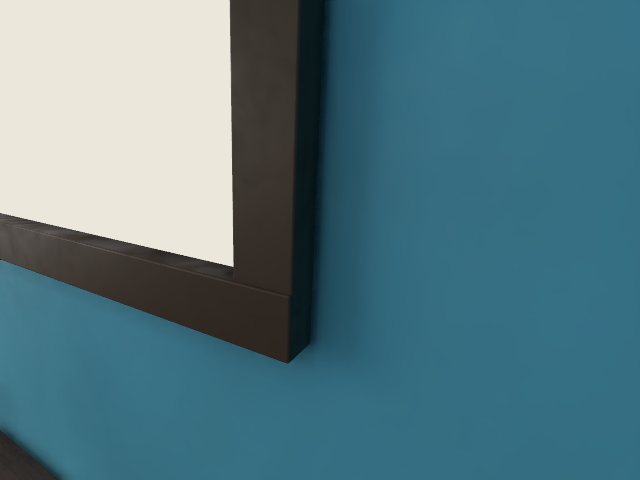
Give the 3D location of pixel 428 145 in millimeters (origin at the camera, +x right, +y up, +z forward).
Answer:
(62, 54, 188)

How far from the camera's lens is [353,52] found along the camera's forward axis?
198 millimetres

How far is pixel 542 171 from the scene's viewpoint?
16.6 cm

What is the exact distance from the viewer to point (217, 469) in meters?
0.334

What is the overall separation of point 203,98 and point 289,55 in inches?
3.76

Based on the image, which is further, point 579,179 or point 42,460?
point 42,460

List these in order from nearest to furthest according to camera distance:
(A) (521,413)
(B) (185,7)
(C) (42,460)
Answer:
(A) (521,413)
(B) (185,7)
(C) (42,460)

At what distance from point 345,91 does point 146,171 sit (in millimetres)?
194

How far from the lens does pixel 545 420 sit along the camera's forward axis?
0.610 feet

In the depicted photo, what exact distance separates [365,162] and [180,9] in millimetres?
183

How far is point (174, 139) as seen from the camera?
0.886 feet

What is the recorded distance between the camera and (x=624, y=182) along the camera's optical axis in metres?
0.152

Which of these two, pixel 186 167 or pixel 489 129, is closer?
pixel 489 129

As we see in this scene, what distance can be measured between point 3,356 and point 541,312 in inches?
29.86

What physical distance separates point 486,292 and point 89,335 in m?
0.443

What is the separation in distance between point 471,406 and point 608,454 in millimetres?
67

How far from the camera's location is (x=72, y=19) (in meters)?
0.302

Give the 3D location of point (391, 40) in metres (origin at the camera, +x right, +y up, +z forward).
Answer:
(0.040, 0.113, 0.187)

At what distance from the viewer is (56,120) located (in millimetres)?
343

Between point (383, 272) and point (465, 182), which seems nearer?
point (465, 182)

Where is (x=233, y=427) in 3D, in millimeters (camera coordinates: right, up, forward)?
(-81, -177, 311)

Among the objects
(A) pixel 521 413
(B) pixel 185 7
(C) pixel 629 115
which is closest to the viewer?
(C) pixel 629 115

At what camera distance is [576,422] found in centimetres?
17.9
